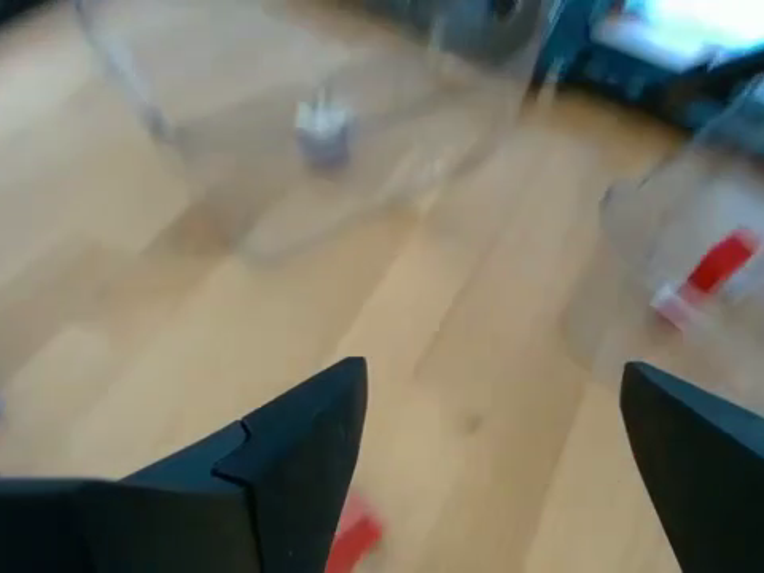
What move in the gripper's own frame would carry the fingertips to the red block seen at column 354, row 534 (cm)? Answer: left 5.0 centimeters, down 12.1 centimeters, forward 7.8 centimeters
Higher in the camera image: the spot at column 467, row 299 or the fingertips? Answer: the spot at column 467, row 299
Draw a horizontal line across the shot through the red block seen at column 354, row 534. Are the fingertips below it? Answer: no
